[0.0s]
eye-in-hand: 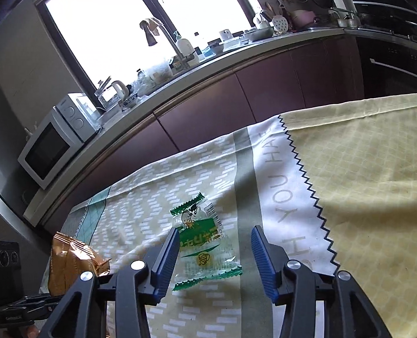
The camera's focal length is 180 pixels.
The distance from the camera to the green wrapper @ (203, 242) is 13.4 centimeters.
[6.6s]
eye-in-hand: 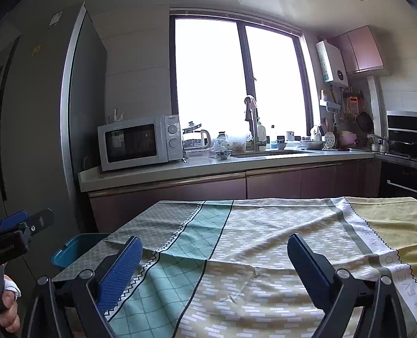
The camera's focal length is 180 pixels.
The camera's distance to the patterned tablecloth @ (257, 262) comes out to 24.1 centimeters.
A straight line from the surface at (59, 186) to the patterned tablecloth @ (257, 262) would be 73.1 centimeters long.
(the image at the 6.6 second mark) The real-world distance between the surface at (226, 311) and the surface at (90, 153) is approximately 95.6 centimeters.
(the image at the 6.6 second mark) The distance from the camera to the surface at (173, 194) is 73.0 centimeters.
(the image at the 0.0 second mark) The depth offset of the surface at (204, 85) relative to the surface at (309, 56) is -9.7 centimeters.
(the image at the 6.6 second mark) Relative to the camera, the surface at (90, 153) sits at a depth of 80.5 centimeters.
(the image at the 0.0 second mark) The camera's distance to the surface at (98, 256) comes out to 14.6 centimeters.
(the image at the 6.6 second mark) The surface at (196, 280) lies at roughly 21.3 centimeters from the camera.
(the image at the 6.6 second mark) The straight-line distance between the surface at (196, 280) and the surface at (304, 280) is 18.4 centimeters.
